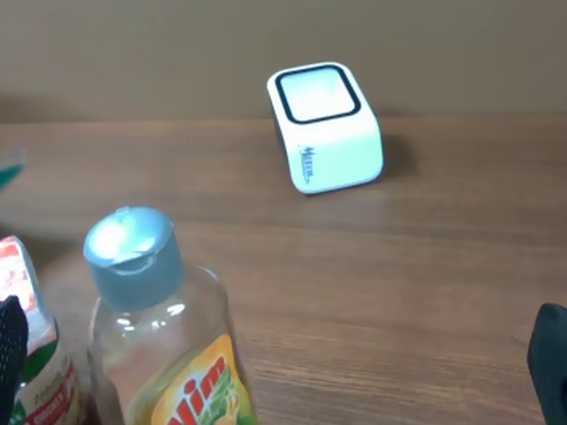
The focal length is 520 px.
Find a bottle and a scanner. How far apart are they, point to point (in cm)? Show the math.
Bottle: pixel (163, 322), depth ≈ 18.4 cm
Scanner: pixel (326, 126), depth ≈ 48.8 cm
Difference in the image plane ≈ 11.4 cm
Depth difference = 48.8 - 18.4 = 30.4 cm
Total distance = sqrt(difference in the image plane^2 + depth difference^2) = sqrt(11.4^2 + 30.4^2) = 32.5 cm
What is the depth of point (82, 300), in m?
0.405
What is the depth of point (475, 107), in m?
0.601
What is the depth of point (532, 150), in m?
0.515
